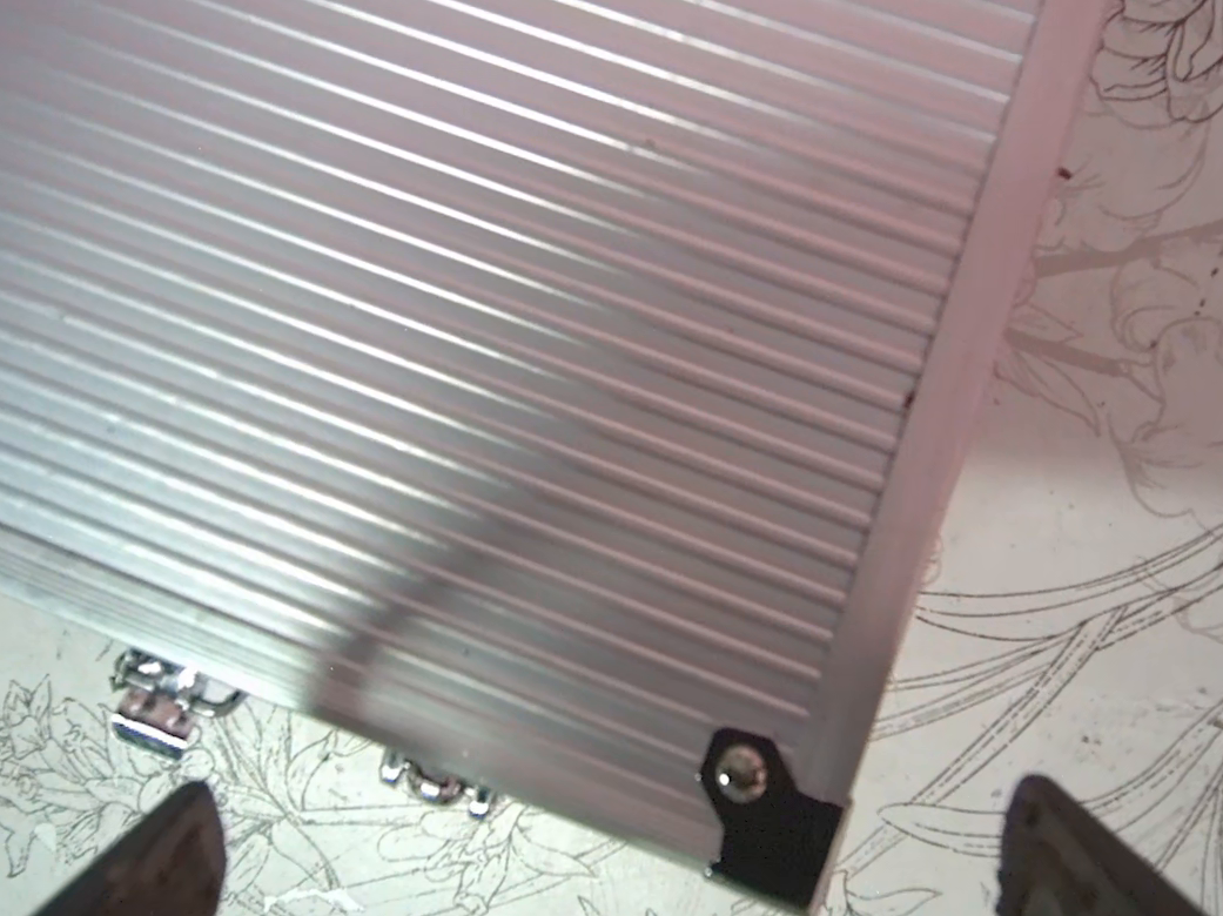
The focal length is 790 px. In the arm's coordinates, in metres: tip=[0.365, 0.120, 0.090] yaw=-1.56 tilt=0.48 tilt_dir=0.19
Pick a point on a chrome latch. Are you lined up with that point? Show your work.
Chrome latch: at (163, 727)
Going straight down, the gripper lands at: (625, 768)
Error right in the image ≈ -0.112 m
Error up in the image ≈ -0.025 m (as if seen from straight overhead; perspective puts the point's pixel above the landing spot)
Image right, in the arm's axes = (cos(yaw), sin(yaw)) = (cos(-1.56), sin(-1.56)) = (0.011, -1.000)
Image up, in the arm's axes = (-sin(yaw), cos(yaw)) = (1.000, 0.011)
Move = error right · image right + error up · image up = -0.112 · (0.011, -1.000) + (-0.025) · (1.000, 0.011) = (-0.026, 0.112) m
Target = tip + move = (0.365, 0.120) + (-0.026, 0.112) = (0.339, 0.232) m
Distance to move = √((-0.026)² + 0.112²) = 0.115 m
Lined up (within 0.02 m)? 0.115 ≥ 0.02, so no
